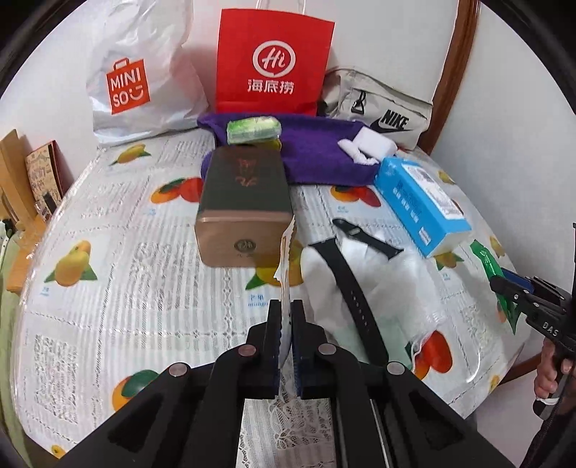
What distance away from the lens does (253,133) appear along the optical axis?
26.9cm

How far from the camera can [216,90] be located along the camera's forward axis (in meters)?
0.361

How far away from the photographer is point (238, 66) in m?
0.320

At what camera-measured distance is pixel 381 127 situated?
0.457 meters

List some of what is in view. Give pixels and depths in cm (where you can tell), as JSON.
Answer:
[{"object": "thin fruit-print sachet", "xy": [285, 266]}, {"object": "Nike pouch", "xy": [381, 111], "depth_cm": 42.5}, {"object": "purple towel", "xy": [316, 151], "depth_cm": 37.1}, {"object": "red paper bag", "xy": [274, 61], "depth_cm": 32.3}, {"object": "Miniso bag", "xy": [137, 75]}, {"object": "black watch strap", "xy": [345, 284], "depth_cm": 18.9}]

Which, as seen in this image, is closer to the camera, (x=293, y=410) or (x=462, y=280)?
(x=293, y=410)

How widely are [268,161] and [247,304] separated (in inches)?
5.59

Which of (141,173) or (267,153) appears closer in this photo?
(267,153)

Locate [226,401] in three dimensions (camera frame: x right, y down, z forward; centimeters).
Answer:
(-1.6, 4.3, 5.1)

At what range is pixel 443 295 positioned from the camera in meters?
0.222

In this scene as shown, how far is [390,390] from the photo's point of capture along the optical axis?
0.054 meters

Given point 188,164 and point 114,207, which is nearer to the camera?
point 114,207

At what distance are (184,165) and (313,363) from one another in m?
0.323

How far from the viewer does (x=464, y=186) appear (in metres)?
0.547

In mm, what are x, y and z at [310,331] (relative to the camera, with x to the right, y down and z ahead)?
(11, 35, 91)

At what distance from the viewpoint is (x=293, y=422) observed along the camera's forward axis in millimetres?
128

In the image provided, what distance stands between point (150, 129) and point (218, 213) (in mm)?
333

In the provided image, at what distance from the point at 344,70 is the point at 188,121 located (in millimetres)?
369
